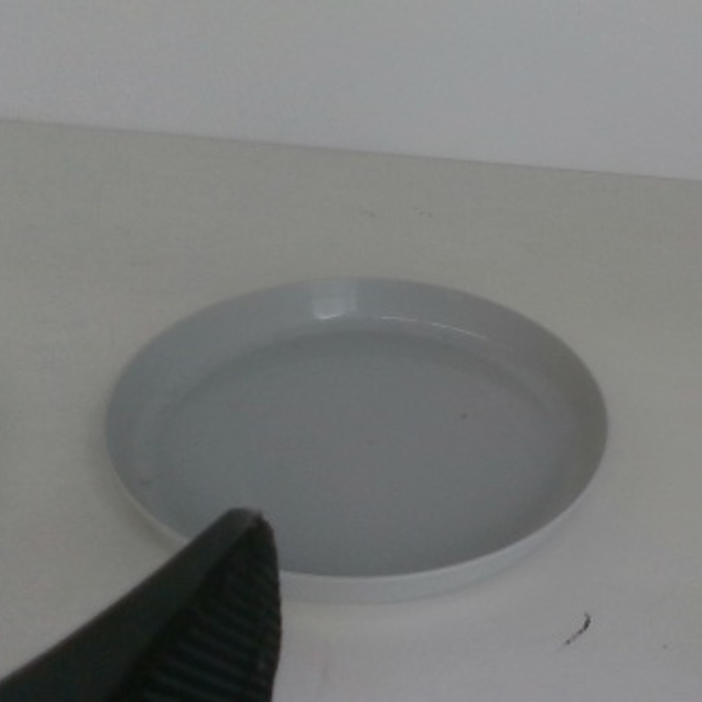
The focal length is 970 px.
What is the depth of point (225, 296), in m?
0.475
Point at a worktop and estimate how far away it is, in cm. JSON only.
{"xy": [230, 189], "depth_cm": 57.8}
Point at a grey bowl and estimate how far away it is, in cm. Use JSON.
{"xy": [360, 429], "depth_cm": 39.4}
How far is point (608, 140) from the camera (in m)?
0.641
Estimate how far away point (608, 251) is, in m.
0.556
